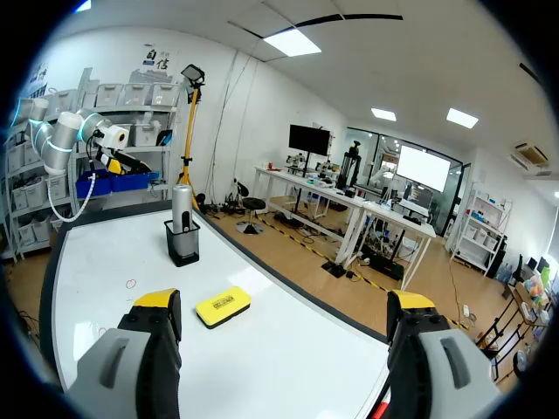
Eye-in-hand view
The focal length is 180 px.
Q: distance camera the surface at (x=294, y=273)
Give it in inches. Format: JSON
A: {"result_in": 67.5}
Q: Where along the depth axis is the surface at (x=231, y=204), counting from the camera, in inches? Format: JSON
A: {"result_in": 113.0}
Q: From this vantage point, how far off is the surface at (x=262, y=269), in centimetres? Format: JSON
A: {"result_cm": 47.4}
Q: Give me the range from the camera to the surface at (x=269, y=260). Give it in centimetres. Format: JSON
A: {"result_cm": 184.3}
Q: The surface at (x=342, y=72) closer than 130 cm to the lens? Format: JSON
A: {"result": false}
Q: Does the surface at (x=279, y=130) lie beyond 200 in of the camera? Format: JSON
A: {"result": false}
